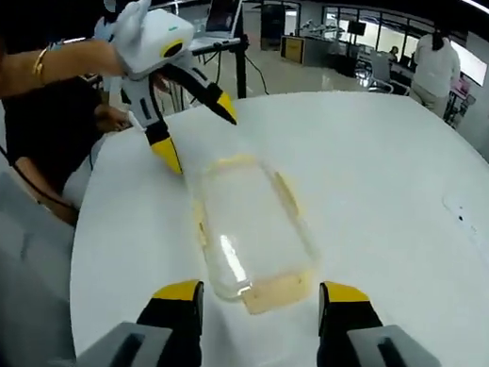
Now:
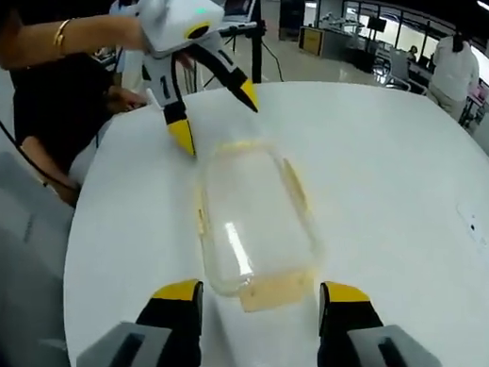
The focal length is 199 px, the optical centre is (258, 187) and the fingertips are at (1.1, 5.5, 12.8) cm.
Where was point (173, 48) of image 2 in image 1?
[150, 68]
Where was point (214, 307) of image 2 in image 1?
[218, 311]
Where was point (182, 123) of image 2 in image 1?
[165, 142]
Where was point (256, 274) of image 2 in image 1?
[258, 278]
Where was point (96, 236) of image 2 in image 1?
[98, 255]
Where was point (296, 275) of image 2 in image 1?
[295, 277]
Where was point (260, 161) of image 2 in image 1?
[252, 175]
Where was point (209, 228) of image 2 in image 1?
[211, 240]
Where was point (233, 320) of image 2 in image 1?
[236, 323]
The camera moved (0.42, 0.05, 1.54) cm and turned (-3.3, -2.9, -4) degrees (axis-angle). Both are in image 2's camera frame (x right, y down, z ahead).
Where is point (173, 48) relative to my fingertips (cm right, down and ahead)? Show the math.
Same point in image 1: (150, 68)
Lens distortion: too large to triangulate
Estimated depth ~ 16.7 cm
Right of the camera ~ -9.5 cm
Down from the camera ~ -15.5 cm
From the fingertips = (right, down, depth) - fingertips = (-9.5, -15.5, 16.7) - (1.1, 5.5, 12.8) = (-10.6, -21.0, 3.9) cm
Would the fingertips close on that exact spot? no
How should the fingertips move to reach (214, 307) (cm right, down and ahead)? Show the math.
Same point in image 1: (218, 311)
Lens distortion: too large to triangulate
Estimated depth ~ 14.4 cm
Right of the camera ~ -3.8 cm
Down from the camera ~ 10.1 cm
From the fingertips = (right, down, depth) - fingertips = (-3.8, 10.1, 14.4) - (1.1, 5.5, 12.8) = (-4.9, 4.6, 1.6) cm
Would the fingertips close on that exact spot? no
